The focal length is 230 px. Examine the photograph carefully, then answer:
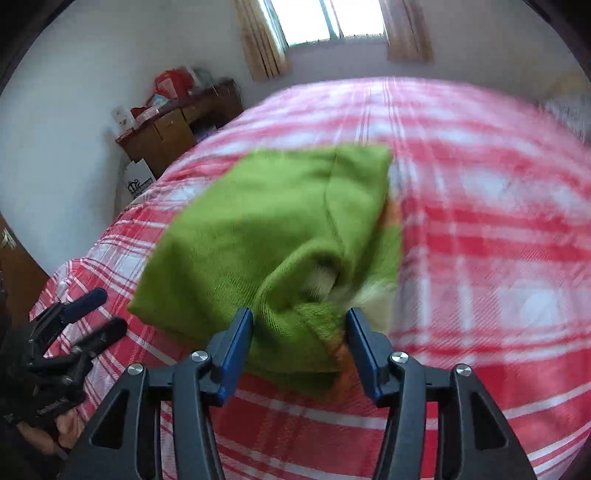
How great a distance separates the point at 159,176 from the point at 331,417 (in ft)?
6.490

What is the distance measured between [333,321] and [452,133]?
1.417 ft

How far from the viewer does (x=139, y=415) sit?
4.2 centimetres

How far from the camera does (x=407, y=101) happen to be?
499 mm

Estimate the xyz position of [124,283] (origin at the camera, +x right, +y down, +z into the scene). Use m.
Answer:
(-0.236, 0.040, 0.242)

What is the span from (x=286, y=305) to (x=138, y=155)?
2.020m

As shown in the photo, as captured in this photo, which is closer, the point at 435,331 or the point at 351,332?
the point at 351,332

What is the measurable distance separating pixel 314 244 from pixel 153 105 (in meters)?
2.153

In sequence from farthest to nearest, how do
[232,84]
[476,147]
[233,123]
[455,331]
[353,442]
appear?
1. [232,84]
2. [233,123]
3. [476,147]
4. [455,331]
5. [353,442]

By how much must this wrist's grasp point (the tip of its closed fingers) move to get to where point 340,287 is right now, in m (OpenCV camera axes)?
(0.024, -0.017, 0.000)

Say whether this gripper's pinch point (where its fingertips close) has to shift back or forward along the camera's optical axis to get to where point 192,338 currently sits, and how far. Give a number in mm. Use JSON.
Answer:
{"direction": "forward", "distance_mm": 22}

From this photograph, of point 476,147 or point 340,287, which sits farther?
point 476,147

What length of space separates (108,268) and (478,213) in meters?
0.525

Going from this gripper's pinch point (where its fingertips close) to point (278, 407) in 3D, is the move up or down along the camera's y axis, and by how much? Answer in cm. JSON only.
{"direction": "down", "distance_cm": 6.2}

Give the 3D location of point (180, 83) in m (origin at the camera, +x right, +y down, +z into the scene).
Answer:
(-1.125, -1.649, 1.506)

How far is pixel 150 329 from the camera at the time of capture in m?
0.185

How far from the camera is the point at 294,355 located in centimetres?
10.6

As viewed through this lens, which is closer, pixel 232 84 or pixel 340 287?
pixel 340 287

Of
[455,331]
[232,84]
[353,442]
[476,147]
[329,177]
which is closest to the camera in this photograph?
[353,442]

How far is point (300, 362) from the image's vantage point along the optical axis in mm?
107

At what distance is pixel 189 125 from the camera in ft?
4.928

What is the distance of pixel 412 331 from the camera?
0.133 meters

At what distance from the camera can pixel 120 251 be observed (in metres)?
0.301

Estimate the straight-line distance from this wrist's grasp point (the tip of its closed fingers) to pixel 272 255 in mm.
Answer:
42

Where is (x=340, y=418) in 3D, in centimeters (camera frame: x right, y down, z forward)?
(2.6, 9.9, 10.8)

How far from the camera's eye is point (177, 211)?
0.326 meters

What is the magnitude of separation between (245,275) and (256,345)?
0.045 m
